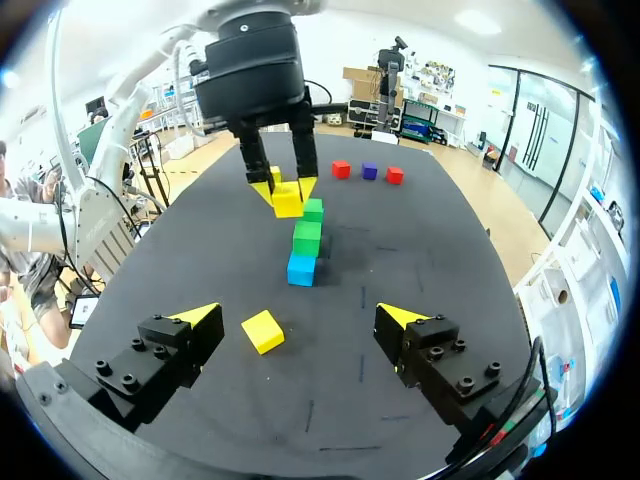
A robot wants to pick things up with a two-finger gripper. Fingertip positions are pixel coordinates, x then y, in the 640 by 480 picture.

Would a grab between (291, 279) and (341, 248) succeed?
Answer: No

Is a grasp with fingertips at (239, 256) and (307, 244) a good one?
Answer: No

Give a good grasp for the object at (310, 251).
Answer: [[283, 251], [326, 258]]

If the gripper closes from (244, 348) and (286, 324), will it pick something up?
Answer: Yes

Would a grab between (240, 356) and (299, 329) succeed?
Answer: Yes

